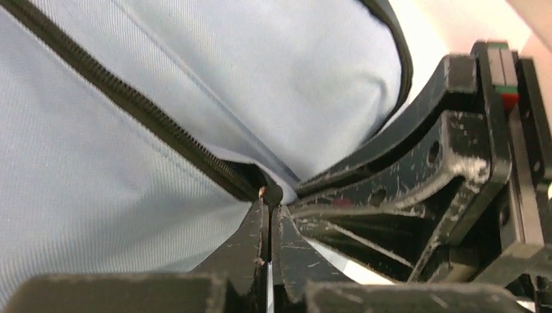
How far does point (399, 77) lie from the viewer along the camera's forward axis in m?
0.279

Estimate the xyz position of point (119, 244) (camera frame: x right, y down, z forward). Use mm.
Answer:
(-70, 39, 155)

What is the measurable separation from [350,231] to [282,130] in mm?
81

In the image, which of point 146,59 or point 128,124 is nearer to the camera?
point 128,124

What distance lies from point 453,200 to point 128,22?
0.568 feet

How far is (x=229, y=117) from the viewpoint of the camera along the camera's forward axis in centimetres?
20.6

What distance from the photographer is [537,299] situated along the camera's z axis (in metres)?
0.319

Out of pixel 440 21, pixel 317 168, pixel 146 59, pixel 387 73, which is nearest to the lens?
pixel 146 59

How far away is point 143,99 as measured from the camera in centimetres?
15.9

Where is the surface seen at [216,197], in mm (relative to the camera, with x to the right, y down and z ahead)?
(-29, 20, 173)

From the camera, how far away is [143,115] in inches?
6.16

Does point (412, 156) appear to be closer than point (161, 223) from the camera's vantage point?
Yes

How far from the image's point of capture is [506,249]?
0.318 feet

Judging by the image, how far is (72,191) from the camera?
14.9cm

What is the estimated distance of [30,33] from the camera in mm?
154

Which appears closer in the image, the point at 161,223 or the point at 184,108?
the point at 161,223

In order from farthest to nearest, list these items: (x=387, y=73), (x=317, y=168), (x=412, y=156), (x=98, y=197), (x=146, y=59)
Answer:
(x=387, y=73)
(x=317, y=168)
(x=146, y=59)
(x=98, y=197)
(x=412, y=156)

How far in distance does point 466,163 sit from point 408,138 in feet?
0.127

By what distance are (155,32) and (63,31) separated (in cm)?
4.6

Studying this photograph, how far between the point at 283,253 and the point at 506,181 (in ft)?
0.217

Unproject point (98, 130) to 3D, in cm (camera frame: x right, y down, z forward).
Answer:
(-8.1, -1.2, 15.9)

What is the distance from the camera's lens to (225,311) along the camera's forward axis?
0.035 meters

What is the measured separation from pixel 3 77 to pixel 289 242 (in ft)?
0.468
